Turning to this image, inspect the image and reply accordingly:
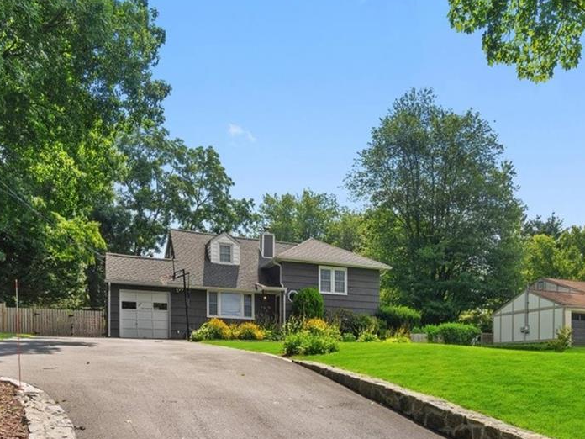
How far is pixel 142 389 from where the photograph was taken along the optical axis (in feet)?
27.9

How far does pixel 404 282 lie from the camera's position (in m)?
40.3

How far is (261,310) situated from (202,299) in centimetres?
284

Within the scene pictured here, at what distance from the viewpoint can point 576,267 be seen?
49657 mm

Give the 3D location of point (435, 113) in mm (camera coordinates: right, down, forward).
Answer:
(10623, -7808, 42458)

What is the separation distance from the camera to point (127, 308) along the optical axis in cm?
2473

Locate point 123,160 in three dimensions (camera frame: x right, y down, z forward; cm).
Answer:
(-775, -271, 2642)

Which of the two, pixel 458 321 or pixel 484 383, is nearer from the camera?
pixel 484 383

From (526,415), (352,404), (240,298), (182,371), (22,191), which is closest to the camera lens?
(526,415)

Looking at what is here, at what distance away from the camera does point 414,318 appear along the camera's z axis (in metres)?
29.0

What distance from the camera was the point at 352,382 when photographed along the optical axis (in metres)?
9.58

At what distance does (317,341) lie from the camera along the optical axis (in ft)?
43.7

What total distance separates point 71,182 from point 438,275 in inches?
1019

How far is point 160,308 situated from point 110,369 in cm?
1544

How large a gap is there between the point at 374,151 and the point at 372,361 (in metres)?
33.3

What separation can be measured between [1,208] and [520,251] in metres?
31.8

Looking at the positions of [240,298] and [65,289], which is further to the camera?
[65,289]

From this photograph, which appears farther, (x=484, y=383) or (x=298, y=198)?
(x=298, y=198)

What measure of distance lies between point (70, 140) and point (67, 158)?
6549 millimetres

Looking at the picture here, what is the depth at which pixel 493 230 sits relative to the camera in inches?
1556

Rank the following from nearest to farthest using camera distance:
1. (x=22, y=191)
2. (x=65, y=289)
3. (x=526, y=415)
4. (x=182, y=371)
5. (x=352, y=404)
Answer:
(x=526, y=415) < (x=352, y=404) < (x=182, y=371) < (x=22, y=191) < (x=65, y=289)

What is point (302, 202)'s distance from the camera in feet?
186

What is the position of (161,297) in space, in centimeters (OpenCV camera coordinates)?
(-576, 343, 2544)
